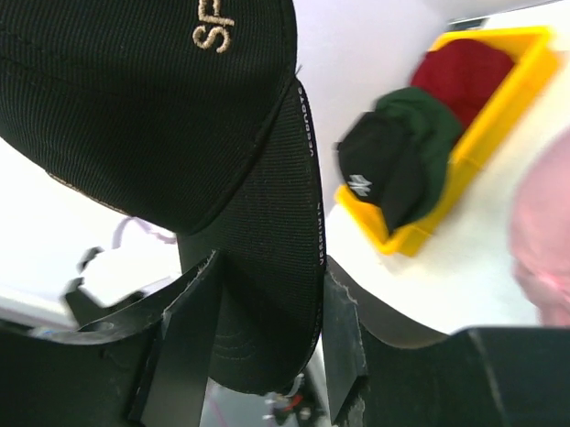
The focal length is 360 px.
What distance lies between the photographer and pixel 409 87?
572mm

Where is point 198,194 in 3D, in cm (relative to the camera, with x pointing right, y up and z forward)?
(-3.0, 0.7, 12.6)

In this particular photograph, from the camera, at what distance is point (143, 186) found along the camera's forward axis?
12.4 cm

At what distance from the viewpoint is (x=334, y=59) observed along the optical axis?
2.603ft

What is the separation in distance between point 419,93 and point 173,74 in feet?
1.74

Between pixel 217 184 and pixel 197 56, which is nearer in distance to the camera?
pixel 197 56

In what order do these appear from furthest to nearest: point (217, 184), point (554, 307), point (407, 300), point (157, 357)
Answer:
point (407, 300) > point (554, 307) > point (217, 184) > point (157, 357)

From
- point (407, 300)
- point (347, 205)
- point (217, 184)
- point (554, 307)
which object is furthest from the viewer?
point (347, 205)

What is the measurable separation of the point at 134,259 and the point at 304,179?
41.7 centimetres

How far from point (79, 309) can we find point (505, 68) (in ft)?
2.28

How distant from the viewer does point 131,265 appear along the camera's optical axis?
1.552 feet

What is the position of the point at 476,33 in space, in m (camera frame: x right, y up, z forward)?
(0.308, 0.289, 0.575)

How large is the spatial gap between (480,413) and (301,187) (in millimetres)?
88

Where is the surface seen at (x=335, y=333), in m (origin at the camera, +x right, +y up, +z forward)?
(0.014, -0.034, 0.099)

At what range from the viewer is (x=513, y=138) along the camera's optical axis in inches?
19.93

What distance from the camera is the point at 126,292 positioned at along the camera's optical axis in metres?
0.49

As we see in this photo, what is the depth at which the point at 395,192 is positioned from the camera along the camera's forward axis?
0.54 m

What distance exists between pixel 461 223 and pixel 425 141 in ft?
0.43

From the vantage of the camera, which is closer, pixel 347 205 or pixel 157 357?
pixel 157 357

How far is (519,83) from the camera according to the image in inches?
18.57

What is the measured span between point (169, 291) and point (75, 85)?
0.07 metres

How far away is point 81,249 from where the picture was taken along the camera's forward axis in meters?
0.83

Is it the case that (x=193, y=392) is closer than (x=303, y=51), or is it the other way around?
(x=193, y=392)
